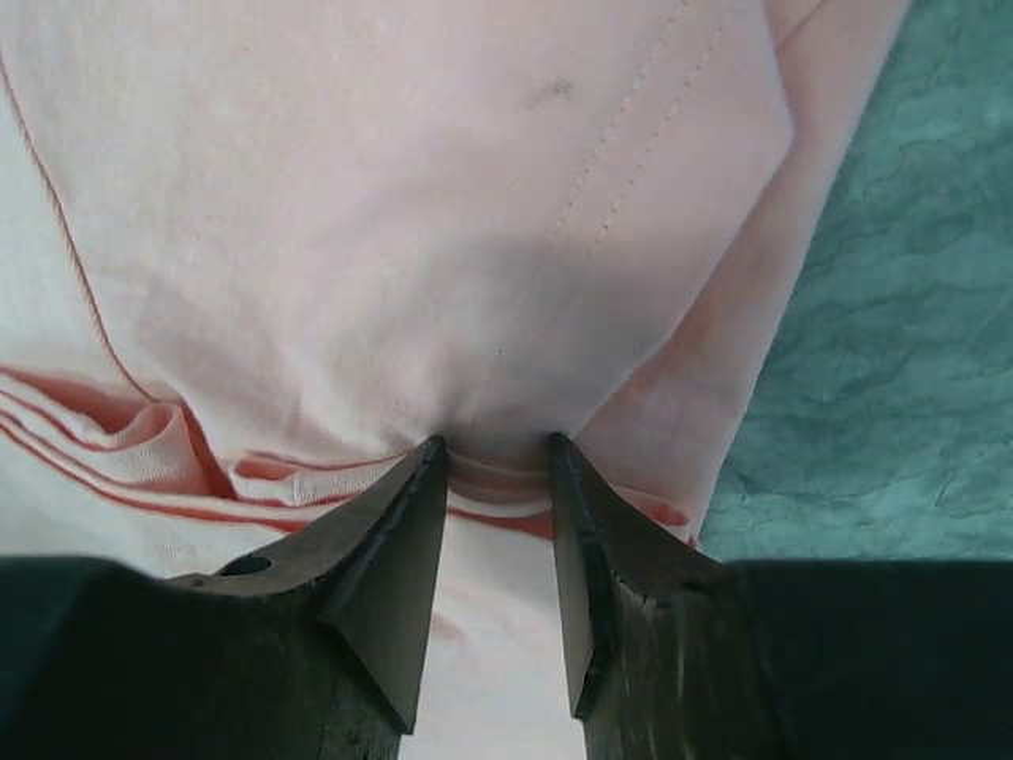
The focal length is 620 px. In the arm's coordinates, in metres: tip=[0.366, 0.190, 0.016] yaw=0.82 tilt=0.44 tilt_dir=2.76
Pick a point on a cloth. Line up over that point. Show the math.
Cloth: at (314, 236)
Going straight down, the gripper lands at: (497, 453)
Offset right in the picture ≈ -0.039 m
Offset up in the picture ≈ 0.052 m
Picture right, in the arm's axes = (cos(yaw), sin(yaw)) = (cos(0.82), sin(0.82)) = (0.682, 0.731)
Picture up, in the arm's axes = (-sin(yaw), cos(yaw)) = (-0.731, 0.682)
Move = offset right * picture right + offset up * picture up = -0.039 * (0.682, 0.731) + 0.052 * (-0.731, 0.682) = (-0.065, 0.007) m
Target = tip + move = (0.366, 0.190) + (-0.065, 0.007) = (0.301, 0.197) m
Distance to move = sqrt((-0.065)^2 + 0.007^2) = 0.065 m
Already lined up (within 0.02 m)? 0.065 >= 0.02, so no
